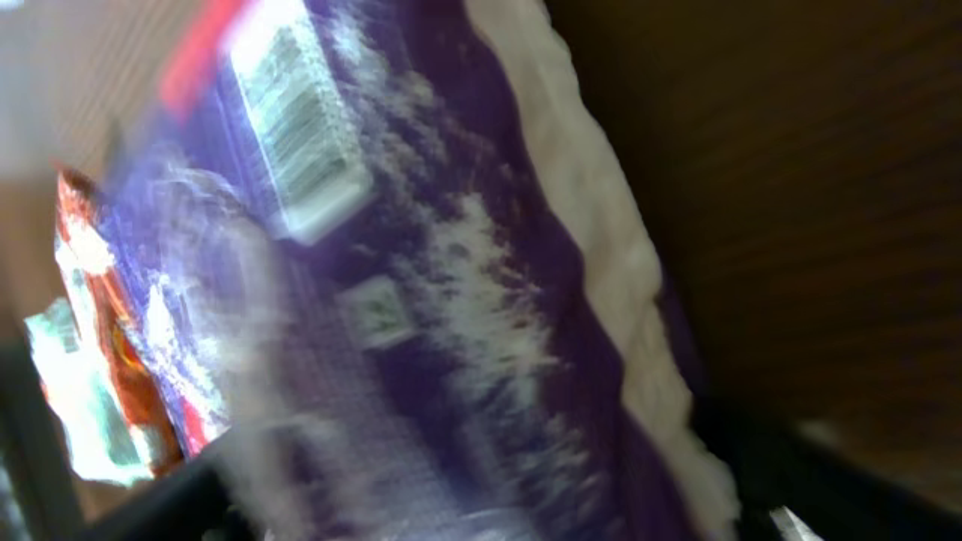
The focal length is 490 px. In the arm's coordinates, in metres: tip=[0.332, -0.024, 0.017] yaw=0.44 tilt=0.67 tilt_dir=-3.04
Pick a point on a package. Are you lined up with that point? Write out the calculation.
Package: at (372, 230)
Where the gripper would land if it went straight down: (549, 391)
Offset right in the picture: about -0.001 m
Offset up in the picture: about 0.045 m
Picture right, in the arm's axes = (cos(yaw), sin(yaw)) = (cos(0.44), sin(0.44)) = (0.905, 0.426)
Picture up, in the arm's axes = (-sin(yaw), cos(yaw)) = (-0.426, 0.905)
Move = offset right * picture right + offset up * picture up = -0.001 * (0.905, 0.426) + 0.045 * (-0.426, 0.905) = (-0.020, 0.040) m
Target = tip + move = (0.332, -0.024) + (-0.020, 0.040) = (0.312, 0.016) m
Distance to move = sqrt((-0.020)^2 + 0.040^2) = 0.045 m
Lined up (within 0.02 m)? 0.045 >= 0.02, so no
